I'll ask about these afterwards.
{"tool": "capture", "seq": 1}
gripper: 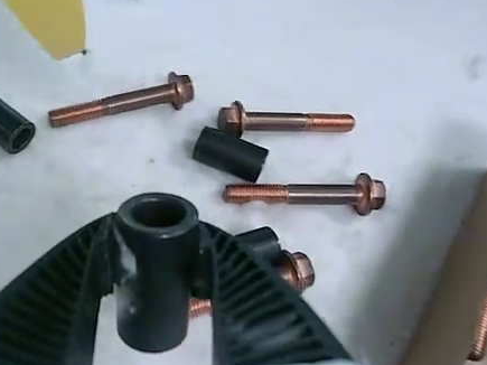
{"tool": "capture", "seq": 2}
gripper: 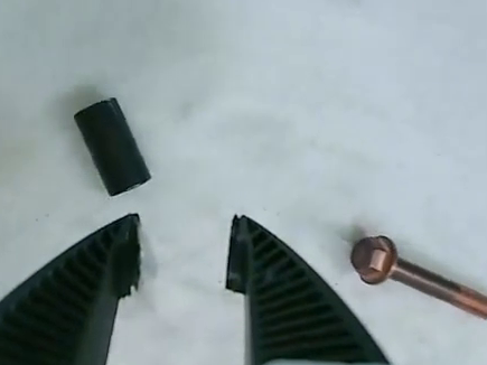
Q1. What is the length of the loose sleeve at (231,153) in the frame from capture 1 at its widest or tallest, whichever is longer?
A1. Tip to tip, the loose sleeve at (231,153) in the frame from capture 1 measures about 3 cm.

